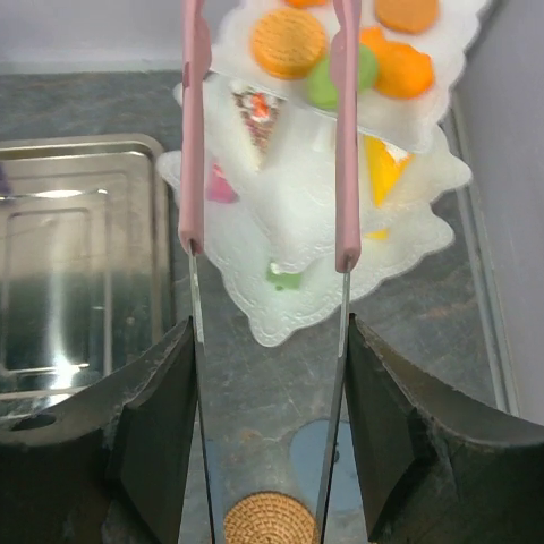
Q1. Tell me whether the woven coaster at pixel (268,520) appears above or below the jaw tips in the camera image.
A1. below

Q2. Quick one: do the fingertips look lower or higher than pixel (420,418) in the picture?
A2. higher

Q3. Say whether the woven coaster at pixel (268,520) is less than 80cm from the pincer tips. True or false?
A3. true

